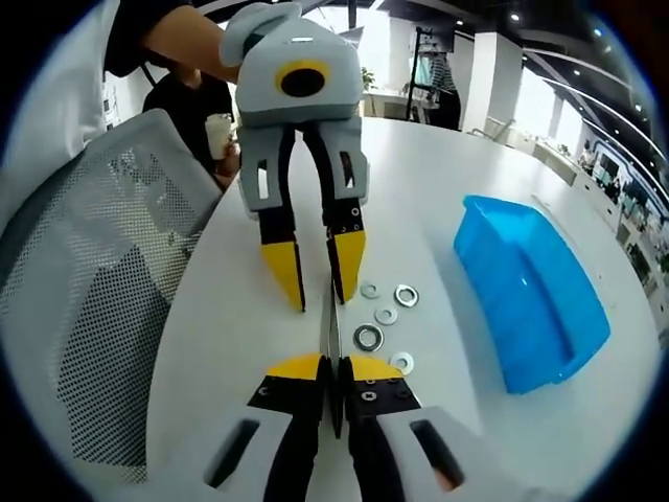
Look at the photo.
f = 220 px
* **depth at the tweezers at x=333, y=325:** 14.1 centimetres.
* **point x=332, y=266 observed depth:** 14.6 centimetres.
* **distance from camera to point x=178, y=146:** 19.0 centimetres.
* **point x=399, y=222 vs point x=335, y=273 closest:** Point x=335, y=273.
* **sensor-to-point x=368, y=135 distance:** 45.2 centimetres.
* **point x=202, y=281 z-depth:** 16.0 centimetres.
